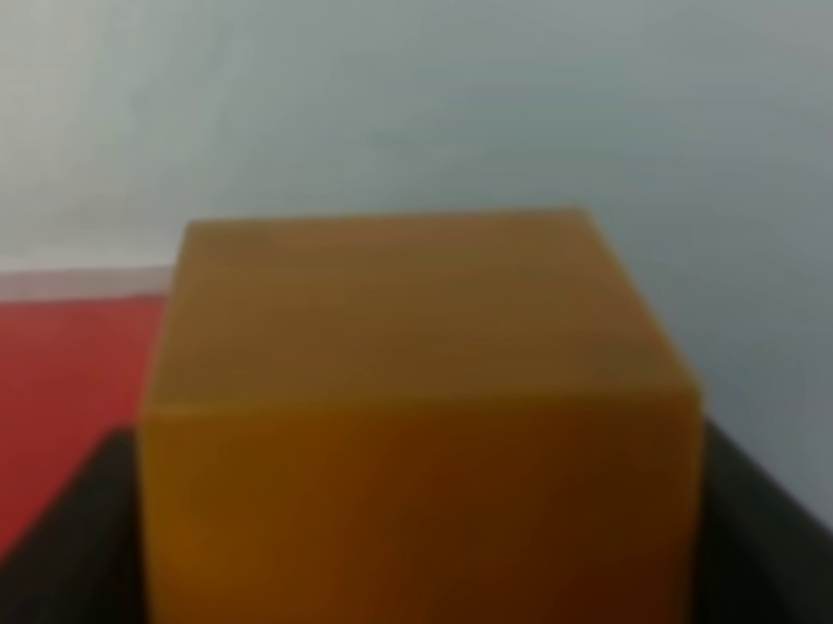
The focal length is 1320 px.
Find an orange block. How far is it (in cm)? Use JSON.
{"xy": [423, 427], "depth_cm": 9.3}
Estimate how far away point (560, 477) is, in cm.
9.4
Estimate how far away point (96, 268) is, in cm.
20.2
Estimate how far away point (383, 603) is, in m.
0.094
